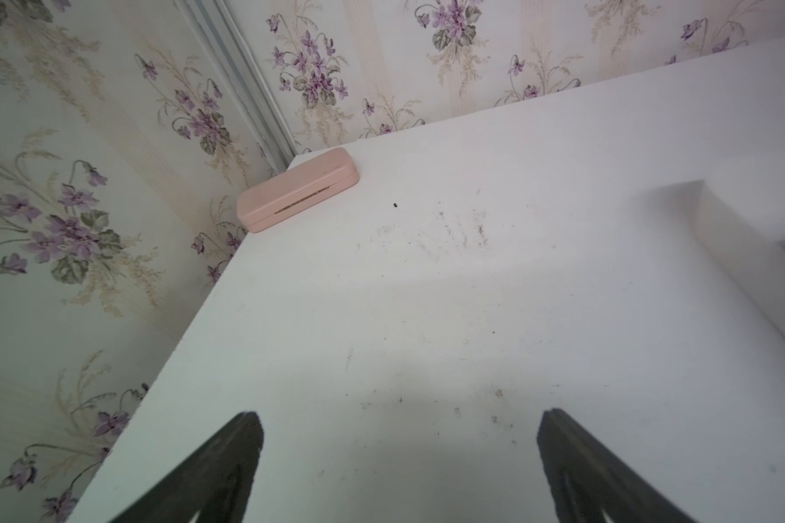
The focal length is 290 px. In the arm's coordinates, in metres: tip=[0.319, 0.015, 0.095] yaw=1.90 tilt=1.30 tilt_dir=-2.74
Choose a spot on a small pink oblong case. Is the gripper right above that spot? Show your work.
Small pink oblong case: at (297, 190)
Spot straight below the gripper: (447, 488)
Gap right in the picture ≈ -0.152 m
Gap up in the picture ≈ 0.292 m
Picture right, in the arm's axes = (cos(yaw), sin(yaw)) = (cos(1.90), sin(1.90)) = (-0.323, 0.946)
Picture up, in the arm's axes = (-sin(yaw), cos(yaw)) = (-0.946, -0.323)
Move = gap right × picture right + gap up × picture up = -0.152 × (-0.323, 0.946) + 0.292 × (-0.946, -0.323) = (-0.227, -0.238) m
Goal = tip + move = (0.319, 0.015) + (-0.227, -0.238) = (0.092, -0.223) m
Distance to move = √((-0.227)² + (-0.238)²) = 0.329 m
Lined up (within 0.02 m)? 0.329 ≥ 0.02, so no
